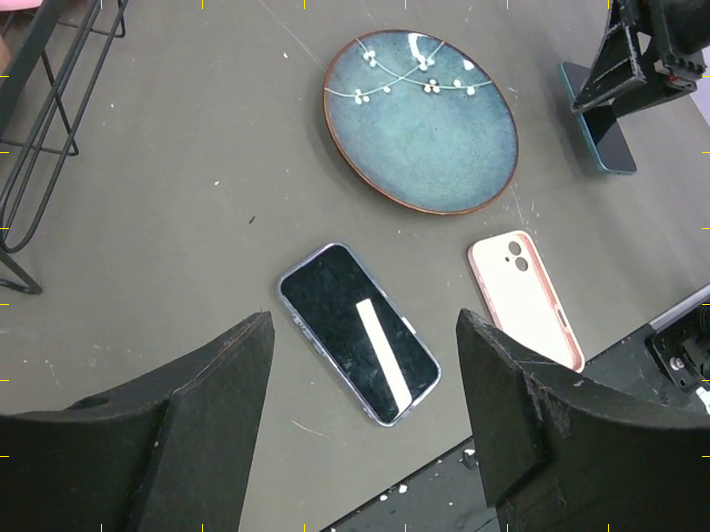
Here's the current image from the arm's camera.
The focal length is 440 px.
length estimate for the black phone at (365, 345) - 14.9 cm
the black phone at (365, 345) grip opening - 7.3 cm
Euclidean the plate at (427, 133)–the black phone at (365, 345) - 22.9 cm
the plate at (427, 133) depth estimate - 44.3 cm
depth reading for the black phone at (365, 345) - 35.5 cm
